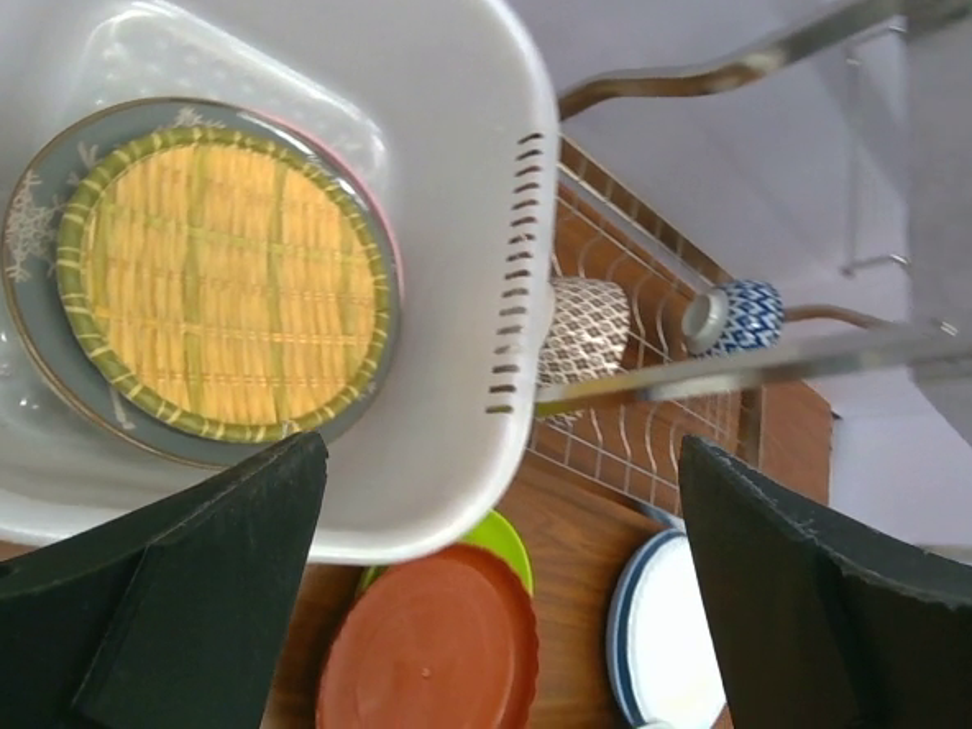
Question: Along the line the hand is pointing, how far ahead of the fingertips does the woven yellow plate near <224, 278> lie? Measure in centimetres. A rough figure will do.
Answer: About 18 cm along the axis.

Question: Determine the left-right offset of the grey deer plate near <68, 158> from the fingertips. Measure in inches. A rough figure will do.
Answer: Close to 9 in left.

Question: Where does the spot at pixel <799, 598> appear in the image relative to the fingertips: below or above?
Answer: In the image, the spot at pixel <799, 598> is below the fingertips.

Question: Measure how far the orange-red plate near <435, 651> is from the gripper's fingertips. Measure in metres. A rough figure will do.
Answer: Around 0.35 m to the orange-red plate near <435, 651>.

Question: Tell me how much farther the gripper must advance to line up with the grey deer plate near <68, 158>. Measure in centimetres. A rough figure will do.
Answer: Close to 19 cm.

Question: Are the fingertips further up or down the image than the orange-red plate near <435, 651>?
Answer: In the image, the fingertips appear further up.

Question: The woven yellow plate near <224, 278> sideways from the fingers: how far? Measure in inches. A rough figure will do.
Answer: Roughly 6 in left for the woven yellow plate near <224, 278>.

